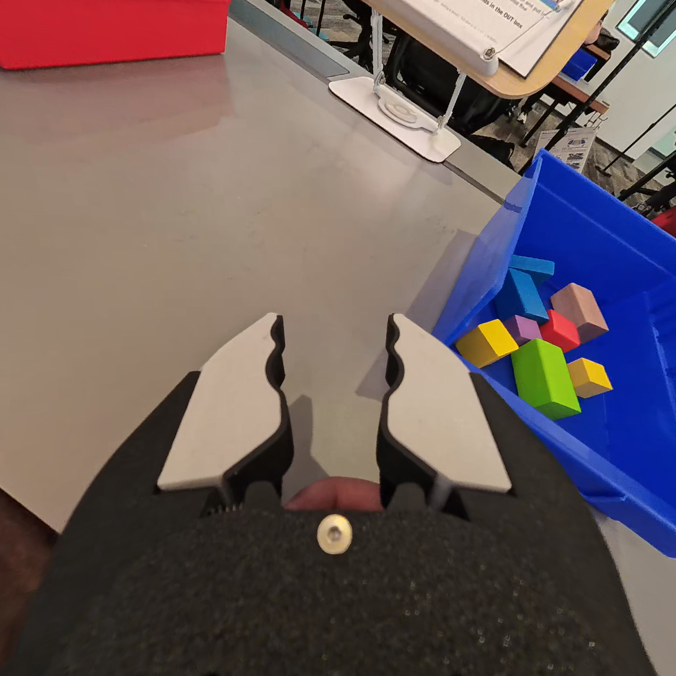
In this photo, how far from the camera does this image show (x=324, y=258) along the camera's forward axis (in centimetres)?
26.0

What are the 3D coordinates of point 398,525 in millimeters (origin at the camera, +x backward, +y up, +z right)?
(-51, -33, 11)

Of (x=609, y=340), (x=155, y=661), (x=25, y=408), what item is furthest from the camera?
(x=609, y=340)

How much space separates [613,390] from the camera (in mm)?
281

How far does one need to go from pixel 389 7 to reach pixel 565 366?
1.509 feet

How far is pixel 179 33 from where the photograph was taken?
33.3 cm

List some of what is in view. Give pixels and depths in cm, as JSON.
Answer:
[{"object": "white document stand", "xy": [402, 113], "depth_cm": 48.2}, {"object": "blue bin", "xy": [585, 237], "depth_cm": 32.8}]

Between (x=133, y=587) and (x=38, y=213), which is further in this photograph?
(x=38, y=213)

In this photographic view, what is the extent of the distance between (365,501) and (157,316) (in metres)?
0.171

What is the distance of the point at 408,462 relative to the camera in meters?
0.067

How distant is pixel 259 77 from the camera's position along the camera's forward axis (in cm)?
40.1

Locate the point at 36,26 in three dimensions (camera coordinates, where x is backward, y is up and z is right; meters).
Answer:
(-0.238, 0.261, -0.253)

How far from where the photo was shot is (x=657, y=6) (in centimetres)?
108.0

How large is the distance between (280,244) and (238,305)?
0.078 m

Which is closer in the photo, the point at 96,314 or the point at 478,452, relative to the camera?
the point at 478,452

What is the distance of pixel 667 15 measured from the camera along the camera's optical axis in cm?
106.1

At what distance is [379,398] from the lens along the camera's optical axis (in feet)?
0.674

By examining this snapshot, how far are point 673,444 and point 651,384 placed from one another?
6.3 centimetres
